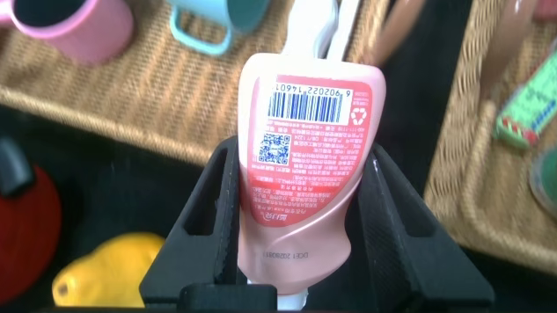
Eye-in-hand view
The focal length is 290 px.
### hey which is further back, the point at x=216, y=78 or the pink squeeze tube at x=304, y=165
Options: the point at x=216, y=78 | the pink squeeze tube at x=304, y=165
the point at x=216, y=78

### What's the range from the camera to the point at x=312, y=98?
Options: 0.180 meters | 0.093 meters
0.093 meters

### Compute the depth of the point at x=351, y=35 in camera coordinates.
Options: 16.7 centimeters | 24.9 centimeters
24.9 centimeters

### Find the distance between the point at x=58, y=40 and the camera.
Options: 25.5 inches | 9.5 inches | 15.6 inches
9.5 inches

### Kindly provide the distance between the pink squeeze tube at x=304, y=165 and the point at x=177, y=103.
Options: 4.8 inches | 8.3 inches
8.3 inches

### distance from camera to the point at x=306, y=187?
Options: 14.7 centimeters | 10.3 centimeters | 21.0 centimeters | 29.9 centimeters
10.3 centimeters

